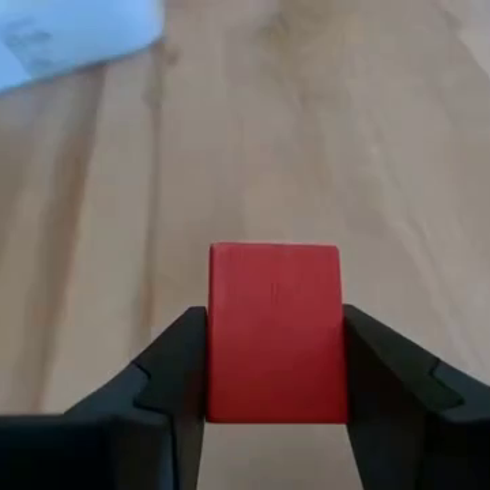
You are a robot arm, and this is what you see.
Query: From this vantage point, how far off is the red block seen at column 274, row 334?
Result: 9.3 cm
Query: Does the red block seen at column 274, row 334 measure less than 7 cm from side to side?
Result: Yes
